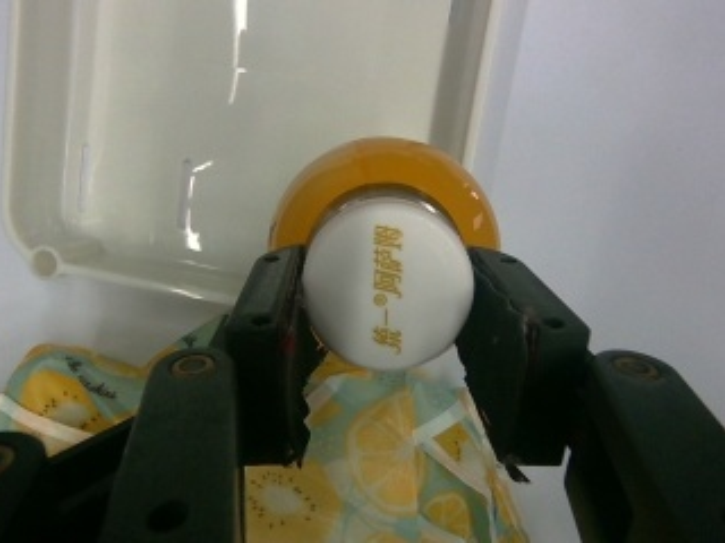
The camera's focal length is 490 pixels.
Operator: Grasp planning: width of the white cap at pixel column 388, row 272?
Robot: 3.1 centimeters
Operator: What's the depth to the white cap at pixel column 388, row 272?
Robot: 9.0 centimeters
